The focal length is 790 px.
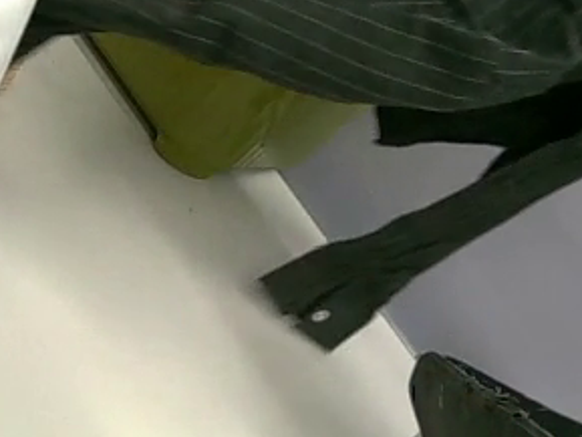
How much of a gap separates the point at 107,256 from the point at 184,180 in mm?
163

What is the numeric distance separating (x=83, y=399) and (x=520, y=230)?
1.690ft

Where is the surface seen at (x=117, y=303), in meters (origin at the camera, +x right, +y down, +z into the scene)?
(-0.138, 0.067, 0.612)

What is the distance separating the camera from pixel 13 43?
1.040 ft

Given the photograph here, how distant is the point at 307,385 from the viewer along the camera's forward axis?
2.314ft

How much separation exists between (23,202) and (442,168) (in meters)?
0.47

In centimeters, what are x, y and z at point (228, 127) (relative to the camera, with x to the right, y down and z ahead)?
(-6.0, -8.4, 74.3)

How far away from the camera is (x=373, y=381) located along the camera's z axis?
77.7 cm

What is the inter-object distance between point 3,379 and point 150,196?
10.50 inches

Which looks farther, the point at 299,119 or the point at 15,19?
the point at 299,119

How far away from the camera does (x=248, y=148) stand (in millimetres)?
782

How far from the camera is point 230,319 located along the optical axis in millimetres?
691

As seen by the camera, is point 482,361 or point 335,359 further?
point 482,361

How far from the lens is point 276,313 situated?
2.436 feet

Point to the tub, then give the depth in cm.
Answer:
(210, 115), 73.5 cm

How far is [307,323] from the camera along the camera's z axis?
2.476 feet

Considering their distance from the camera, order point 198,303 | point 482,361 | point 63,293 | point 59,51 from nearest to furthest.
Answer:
1. point 63,293
2. point 198,303
3. point 59,51
4. point 482,361

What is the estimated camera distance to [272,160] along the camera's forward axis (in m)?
0.86
